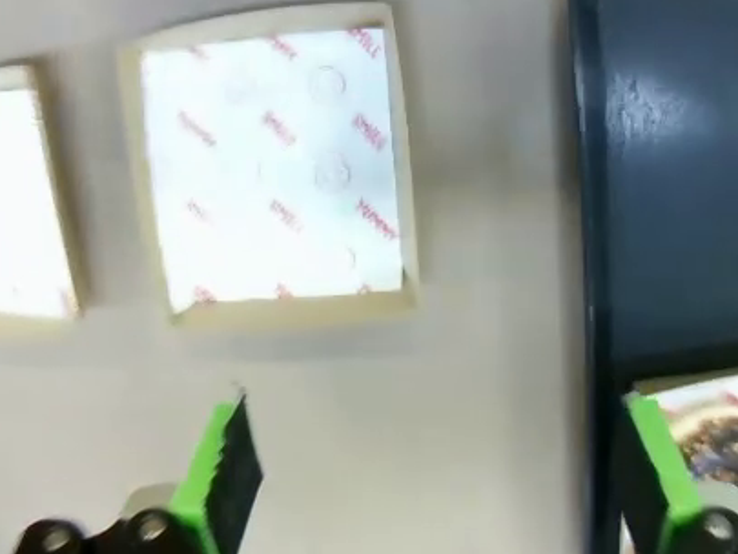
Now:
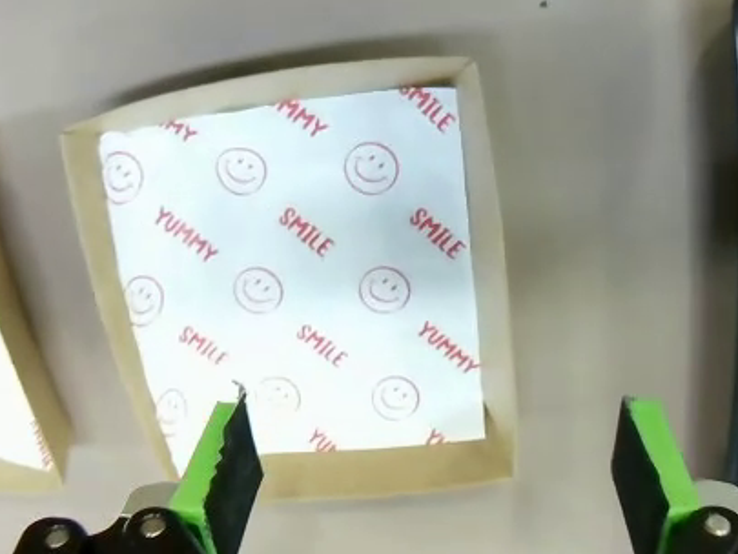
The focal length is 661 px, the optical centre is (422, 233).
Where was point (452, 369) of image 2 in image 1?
[380, 238]
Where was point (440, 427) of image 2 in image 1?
[368, 281]
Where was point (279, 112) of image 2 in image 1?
[266, 43]
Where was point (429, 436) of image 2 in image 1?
[360, 287]
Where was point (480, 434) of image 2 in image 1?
[397, 286]
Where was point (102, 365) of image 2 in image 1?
[123, 232]
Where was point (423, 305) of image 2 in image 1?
[359, 187]
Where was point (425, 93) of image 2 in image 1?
[363, 33]
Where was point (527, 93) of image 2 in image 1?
[433, 37]
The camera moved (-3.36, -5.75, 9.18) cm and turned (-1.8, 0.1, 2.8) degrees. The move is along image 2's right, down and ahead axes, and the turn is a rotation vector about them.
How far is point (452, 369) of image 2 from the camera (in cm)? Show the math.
Match in image 1: (380, 238)
Lens distortion: small
With the camera's turn undone = (380, 238) rotated by (1.8, -0.1, -2.8) degrees = (379, 219)
Disparity in y = 219 - 369 = -150 px
Pixels from centre = 219 - 233 = -14 px
Depth = (focal length · move down - pixels from centre · move ahead) / disparity = (661 · (-5.75) - (-14) · 9.18) / (-150) = (-3800.75 - (-128.52)) / (-150) = -3672.23 / (-150) = 24.5 cm
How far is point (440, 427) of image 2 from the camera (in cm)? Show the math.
Match in image 1: (368, 281)
Lens distortion: small
With the camera's turn undone = (368, 281) rotated by (1.8, -0.1, -2.8) degrees = (369, 263)
Disparity in y = 263 - 427 = -164 px
Pixels from centre = 263 - 233 = 30 px
Depth = (focal length · move down - pixels from centre · move ahead) / disparity = (661 · (-5.75) - 30 · 9.18) / (-164) = (-3800.75 - 275.4) / (-164) = -4076.15 / (-164) = 24.9 cm
